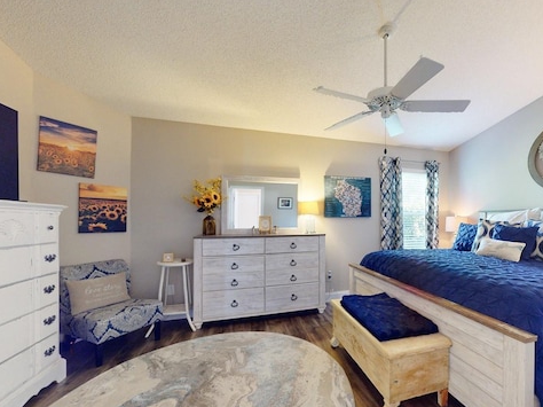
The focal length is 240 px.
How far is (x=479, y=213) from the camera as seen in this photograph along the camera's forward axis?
387cm

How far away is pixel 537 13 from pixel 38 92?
4.45 meters

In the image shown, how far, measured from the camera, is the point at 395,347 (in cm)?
145

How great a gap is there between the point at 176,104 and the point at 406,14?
2.38 m

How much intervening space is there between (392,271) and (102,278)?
2.93m

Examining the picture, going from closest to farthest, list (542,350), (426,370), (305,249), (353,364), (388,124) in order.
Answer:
1. (542,350)
2. (426,370)
3. (353,364)
4. (388,124)
5. (305,249)

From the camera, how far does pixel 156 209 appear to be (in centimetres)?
314

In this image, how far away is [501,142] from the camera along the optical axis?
3.71 meters

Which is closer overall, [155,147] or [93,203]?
[93,203]

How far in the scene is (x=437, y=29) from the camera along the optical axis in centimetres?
218

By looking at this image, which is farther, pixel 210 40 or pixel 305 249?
pixel 305 249

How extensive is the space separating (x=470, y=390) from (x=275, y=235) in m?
2.15

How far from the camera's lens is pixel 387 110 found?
1996 millimetres

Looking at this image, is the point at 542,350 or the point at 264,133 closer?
the point at 542,350

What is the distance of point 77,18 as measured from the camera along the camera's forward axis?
189cm

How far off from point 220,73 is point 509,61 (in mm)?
2978

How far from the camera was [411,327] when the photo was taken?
160 cm

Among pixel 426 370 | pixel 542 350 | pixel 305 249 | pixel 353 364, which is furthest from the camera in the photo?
pixel 305 249

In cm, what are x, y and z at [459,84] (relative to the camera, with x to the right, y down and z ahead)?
(211, -130, 284)

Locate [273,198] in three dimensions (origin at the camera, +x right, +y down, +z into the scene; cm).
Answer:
(2, -3, 349)

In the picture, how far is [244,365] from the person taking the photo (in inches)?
73.7

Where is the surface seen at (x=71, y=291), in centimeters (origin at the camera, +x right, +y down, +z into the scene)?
(-188, 85, 216)

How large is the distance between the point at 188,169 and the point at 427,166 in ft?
13.1
